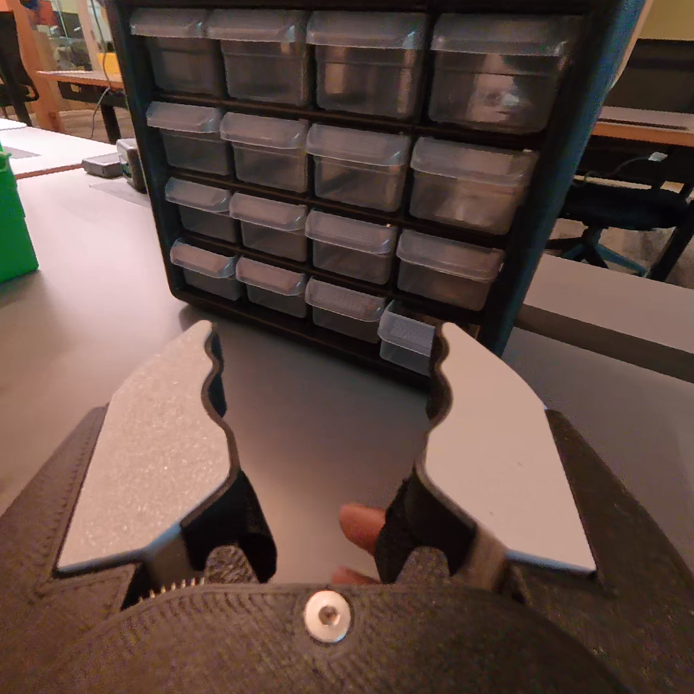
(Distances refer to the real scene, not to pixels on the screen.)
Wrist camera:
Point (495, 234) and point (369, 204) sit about 7.1 centimeters from each other.
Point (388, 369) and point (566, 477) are 18.8 centimeters apart.
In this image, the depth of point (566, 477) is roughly 7.6 centimeters.
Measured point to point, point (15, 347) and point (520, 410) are 33.8 centimeters apart.
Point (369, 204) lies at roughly 22.5 centimeters from the camera.
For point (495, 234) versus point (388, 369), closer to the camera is point (495, 234).
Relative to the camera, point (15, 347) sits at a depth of 27.4 centimeters.
